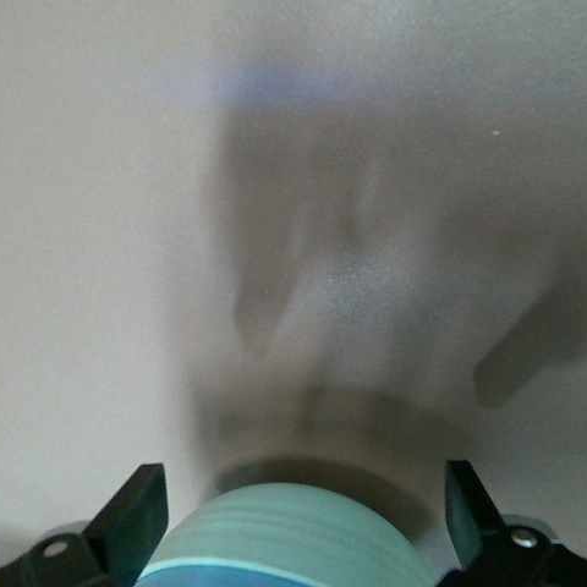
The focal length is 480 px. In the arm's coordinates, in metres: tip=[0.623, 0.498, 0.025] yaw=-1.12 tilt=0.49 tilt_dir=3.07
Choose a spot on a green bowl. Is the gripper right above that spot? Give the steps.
Green bowl: pixel (275, 527)
Spot straight below the gripper: (327, 415)
Gap right in the picture ≈ -0.007 m
Gap up in the picture ≈ -0.014 m
Picture right, in the arm's axes = (cos(yaw), sin(yaw)) = (cos(-1.12), sin(-1.12)) = (0.436, -0.900)
Picture up, in the arm's axes = (-sin(yaw), cos(yaw)) = (0.900, 0.436)
Move = gap right × picture right + gap up × picture up = -0.007 × (0.436, -0.900) + (-0.014) × (0.900, 0.436) = (-0.016, 0.000) m
Goal = tip + move = (0.623, 0.498) + (-0.016, 0.000) = (0.607, 0.498) m
Length of the move = √((-0.016)² + 0.000²) = 0.016 m
Lined up (within 0.02 m)? 0.016 < 0.02, so yes
